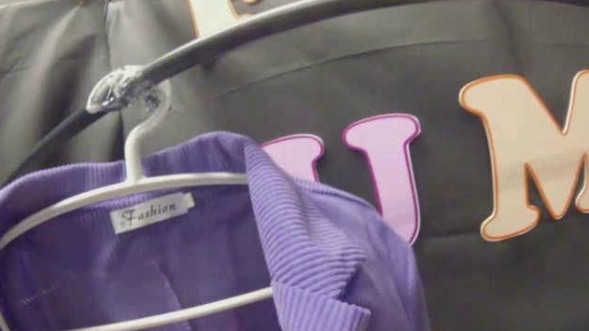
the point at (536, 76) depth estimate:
37.2 cm
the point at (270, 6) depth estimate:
53.7 cm
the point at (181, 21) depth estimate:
59.6 cm
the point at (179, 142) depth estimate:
60.8 cm
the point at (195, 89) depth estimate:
59.1 cm
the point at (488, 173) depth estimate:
42.0 cm
